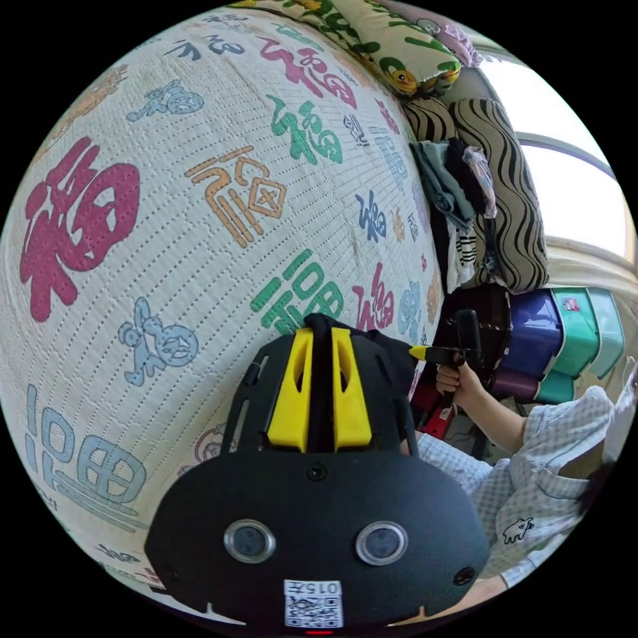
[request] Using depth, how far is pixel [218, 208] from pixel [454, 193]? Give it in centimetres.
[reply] About 57.9 centimetres.
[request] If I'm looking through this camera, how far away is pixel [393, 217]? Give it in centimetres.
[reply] About 23.5 centimetres.
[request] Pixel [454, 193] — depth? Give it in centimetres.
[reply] About 35.3 centimetres.
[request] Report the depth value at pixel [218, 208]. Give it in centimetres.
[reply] About 8.9 centimetres.
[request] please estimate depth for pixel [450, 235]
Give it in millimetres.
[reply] About 439 millimetres.
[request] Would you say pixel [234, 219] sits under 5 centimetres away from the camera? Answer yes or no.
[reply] No.
